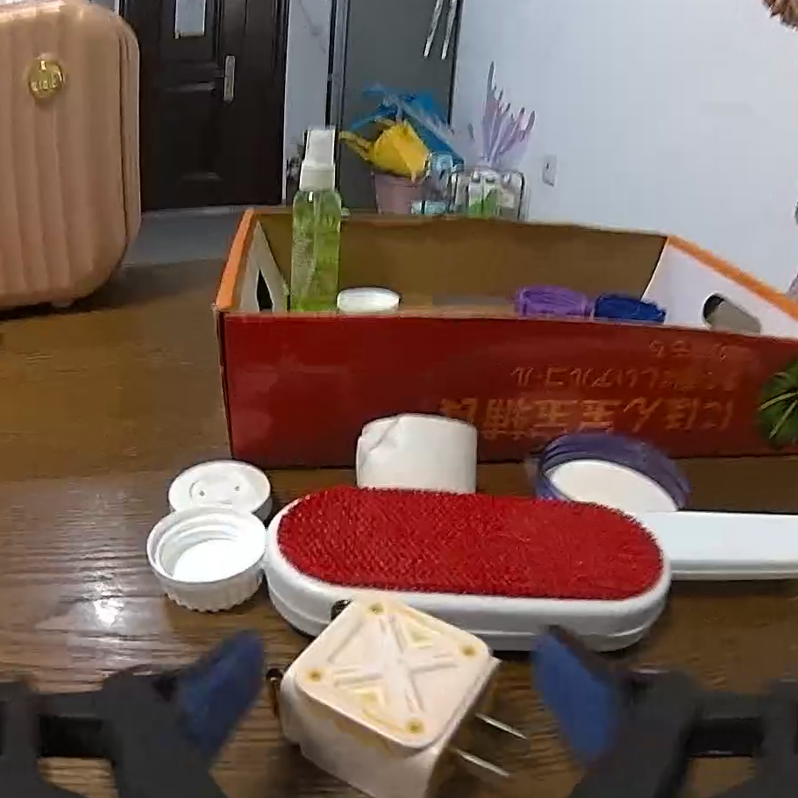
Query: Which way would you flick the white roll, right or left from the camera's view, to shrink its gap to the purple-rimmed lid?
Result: right
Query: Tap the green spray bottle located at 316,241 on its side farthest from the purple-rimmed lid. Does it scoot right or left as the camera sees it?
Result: right
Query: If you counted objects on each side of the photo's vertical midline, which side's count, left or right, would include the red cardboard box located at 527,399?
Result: right
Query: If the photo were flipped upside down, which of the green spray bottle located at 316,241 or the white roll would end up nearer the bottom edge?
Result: the green spray bottle
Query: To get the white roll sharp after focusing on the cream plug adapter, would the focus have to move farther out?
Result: yes
